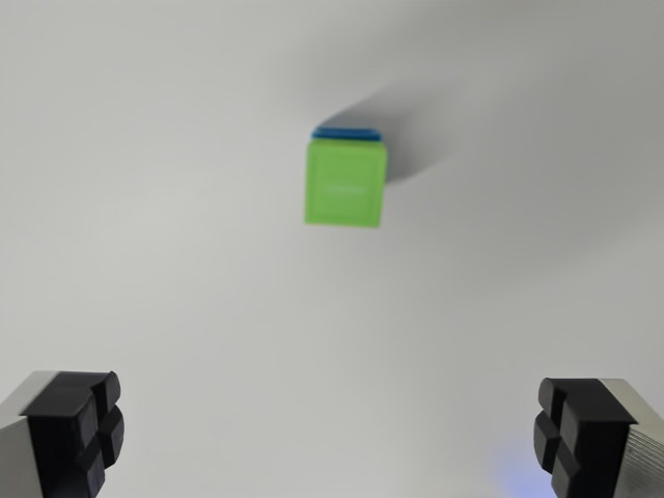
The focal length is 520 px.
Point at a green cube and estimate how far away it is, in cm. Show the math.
Pixel: (344, 168)
Edges: (307, 180), (383, 184)
Apparent size = sqrt((383 - 307)^2 + (184 - 180)^2) = 76 px
Physical size ≈ 5.1 cm
Depth = focal length * physical size / apparent size = 520 * 5.1 / 76 = 34.9 cm
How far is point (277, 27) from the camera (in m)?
0.42
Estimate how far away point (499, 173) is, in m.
0.46
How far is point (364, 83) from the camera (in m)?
0.44
